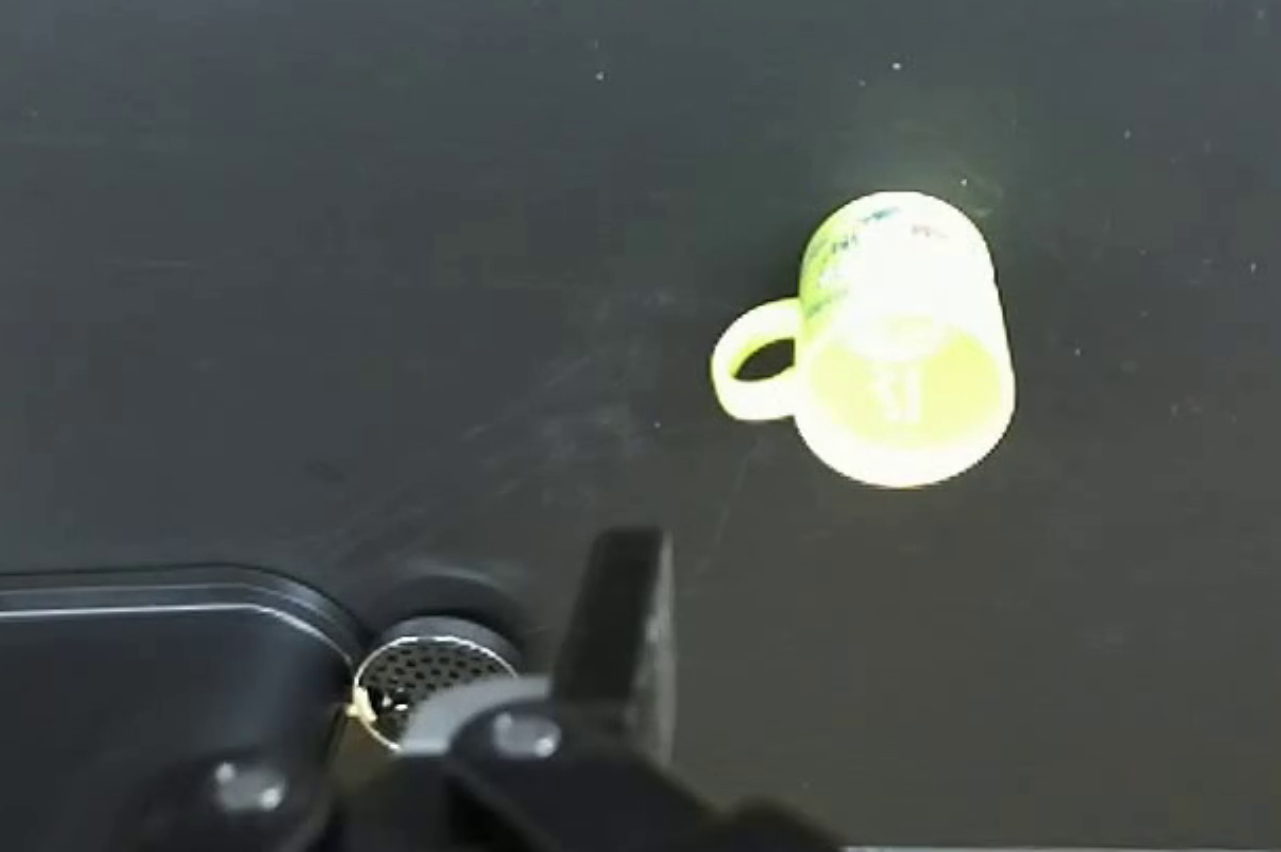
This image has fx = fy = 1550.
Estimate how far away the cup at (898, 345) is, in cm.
65.8
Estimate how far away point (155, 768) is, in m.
0.710
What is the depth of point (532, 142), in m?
0.651
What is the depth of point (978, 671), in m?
0.830
